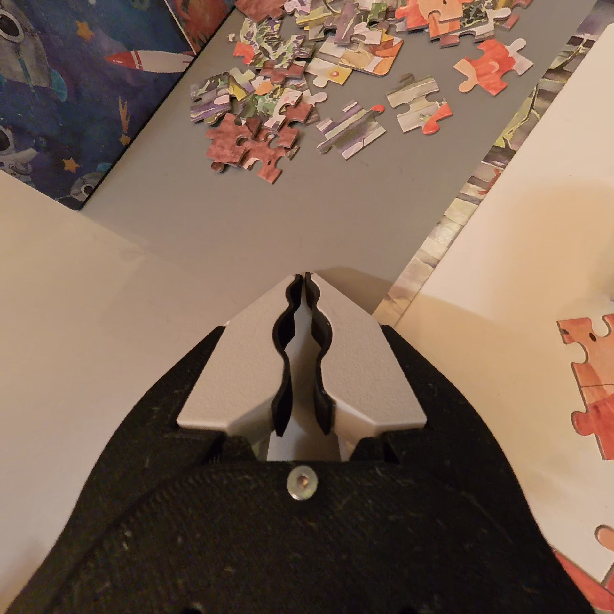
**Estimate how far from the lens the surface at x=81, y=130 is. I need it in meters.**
0.167 meters

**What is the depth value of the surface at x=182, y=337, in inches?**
6.2 inches

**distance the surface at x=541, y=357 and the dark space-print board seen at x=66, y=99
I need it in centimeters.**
30.3 centimeters

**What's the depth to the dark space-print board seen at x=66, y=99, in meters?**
0.156 meters

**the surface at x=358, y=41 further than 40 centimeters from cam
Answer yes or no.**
No

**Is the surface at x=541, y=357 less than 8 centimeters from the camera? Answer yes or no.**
No

